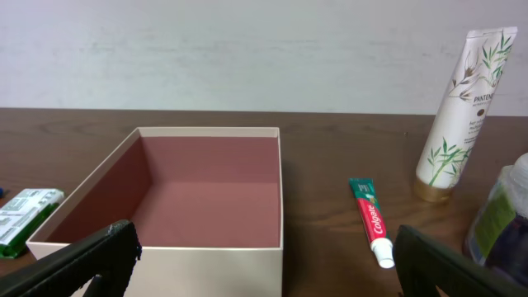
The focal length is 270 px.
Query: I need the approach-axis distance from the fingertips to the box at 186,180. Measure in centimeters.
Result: 26.8
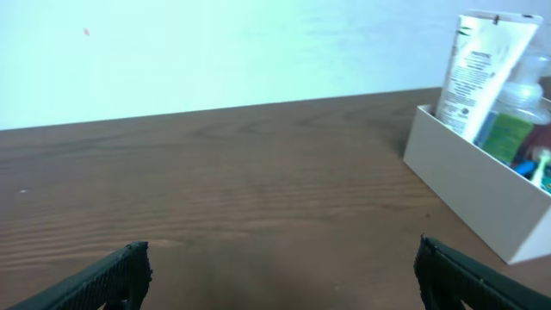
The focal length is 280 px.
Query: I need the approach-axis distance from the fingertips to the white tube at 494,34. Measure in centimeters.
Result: 23.8
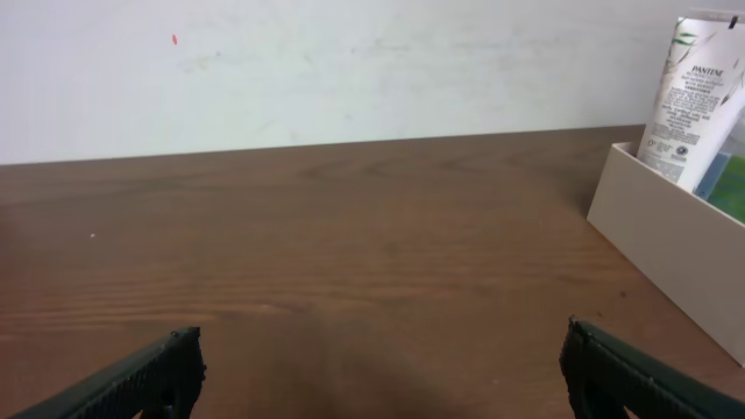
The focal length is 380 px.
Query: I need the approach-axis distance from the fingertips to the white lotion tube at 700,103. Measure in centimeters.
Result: 23.2
